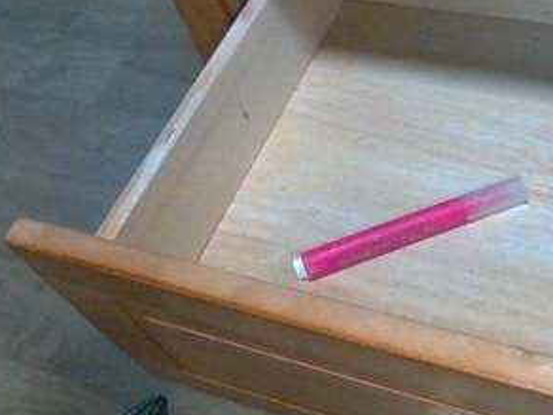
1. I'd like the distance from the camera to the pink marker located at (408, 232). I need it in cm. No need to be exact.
approximately 39 cm
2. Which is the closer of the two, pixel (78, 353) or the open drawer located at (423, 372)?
the open drawer located at (423, 372)
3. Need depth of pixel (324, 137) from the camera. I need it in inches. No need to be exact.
approximately 18 in
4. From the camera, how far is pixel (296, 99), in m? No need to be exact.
approximately 0.48 m
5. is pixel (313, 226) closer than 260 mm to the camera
no
